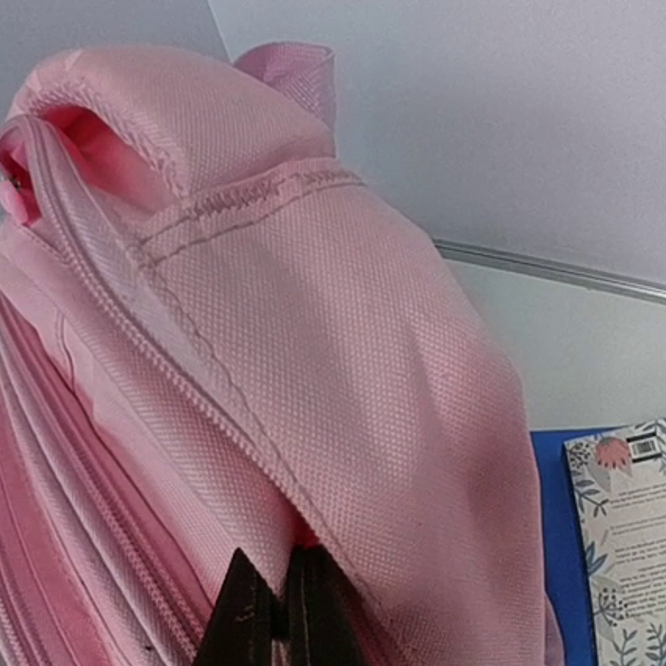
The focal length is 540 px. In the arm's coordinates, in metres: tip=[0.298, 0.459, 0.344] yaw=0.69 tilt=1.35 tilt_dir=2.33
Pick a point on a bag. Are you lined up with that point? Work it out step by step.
Bag: at (238, 360)
Going straight down, the gripper lands at: (303, 564)
Error right in the image ≈ 0.002 m
Error up in the image ≈ 0.018 m
Image right, in the arm's axes = (cos(yaw), sin(yaw)) = (cos(0.69), sin(0.69)) = (0.771, 0.637)
Image up, in the arm's axes = (-sin(yaw), cos(yaw)) = (-0.637, 0.771)
Move = error right · image right + error up · image up = 0.002 · (0.771, 0.637) + 0.018 · (-0.637, 0.771) = (-0.010, 0.015) m
Goal = tip + move = (0.298, 0.459) + (-0.010, 0.015) = (0.288, 0.474) m
Length of the move = √((-0.010)² + 0.015²) = 0.018 m
Lined up (within 0.02 m)? 0.018 < 0.02, so yes
